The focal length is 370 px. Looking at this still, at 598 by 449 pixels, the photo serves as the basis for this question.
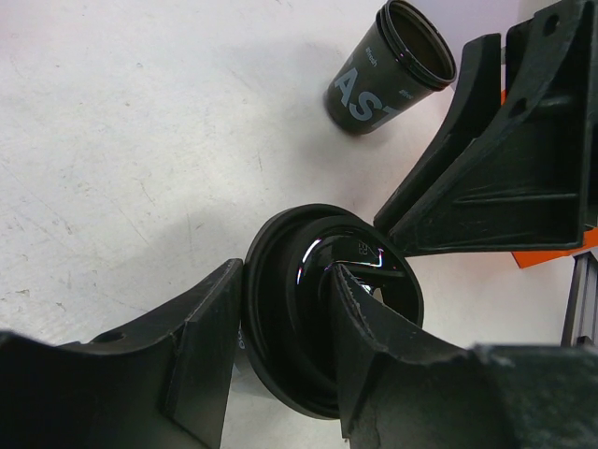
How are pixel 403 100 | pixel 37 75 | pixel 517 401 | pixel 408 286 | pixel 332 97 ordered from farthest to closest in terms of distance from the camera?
1. pixel 332 97
2. pixel 403 100
3. pixel 37 75
4. pixel 408 286
5. pixel 517 401

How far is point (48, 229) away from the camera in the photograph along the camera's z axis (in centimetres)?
18.8

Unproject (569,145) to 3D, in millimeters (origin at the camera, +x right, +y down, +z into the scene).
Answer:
(114, -35, 152)

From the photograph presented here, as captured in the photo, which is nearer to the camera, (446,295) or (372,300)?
(372,300)

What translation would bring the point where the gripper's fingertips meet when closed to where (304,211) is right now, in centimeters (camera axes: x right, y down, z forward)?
(0.8, -2.4, 0.6)

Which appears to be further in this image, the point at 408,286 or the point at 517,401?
the point at 408,286

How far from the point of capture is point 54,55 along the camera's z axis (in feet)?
0.73

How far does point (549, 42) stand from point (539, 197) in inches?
2.42

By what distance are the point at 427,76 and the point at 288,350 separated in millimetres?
262

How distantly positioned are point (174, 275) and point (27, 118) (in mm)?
119

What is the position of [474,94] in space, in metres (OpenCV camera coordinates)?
(0.088, -0.067, 0.182)

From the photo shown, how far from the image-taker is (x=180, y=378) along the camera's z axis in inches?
2.90

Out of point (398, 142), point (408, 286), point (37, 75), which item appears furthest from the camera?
point (398, 142)

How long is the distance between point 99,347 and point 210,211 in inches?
7.31

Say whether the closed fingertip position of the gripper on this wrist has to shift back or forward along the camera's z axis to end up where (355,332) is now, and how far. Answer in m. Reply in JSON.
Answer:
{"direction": "back", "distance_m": 0.068}

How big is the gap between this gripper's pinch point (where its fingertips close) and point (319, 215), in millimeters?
29

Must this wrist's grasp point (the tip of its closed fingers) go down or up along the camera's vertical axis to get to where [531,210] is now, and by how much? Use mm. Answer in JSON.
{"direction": "up", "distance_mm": 25}

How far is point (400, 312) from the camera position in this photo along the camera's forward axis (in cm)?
15.9

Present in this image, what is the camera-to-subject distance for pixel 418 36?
0.32 m

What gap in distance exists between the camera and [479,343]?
35.8 centimetres

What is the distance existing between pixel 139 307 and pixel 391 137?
0.32 meters

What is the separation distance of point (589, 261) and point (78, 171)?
0.74 metres

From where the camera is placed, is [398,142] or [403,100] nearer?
[403,100]

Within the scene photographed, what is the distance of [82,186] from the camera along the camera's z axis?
8.10 inches

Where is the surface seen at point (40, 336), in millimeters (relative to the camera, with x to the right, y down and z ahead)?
(-120, 50, 171)

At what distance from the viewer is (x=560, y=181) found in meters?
0.16

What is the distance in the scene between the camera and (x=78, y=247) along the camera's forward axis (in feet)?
0.63
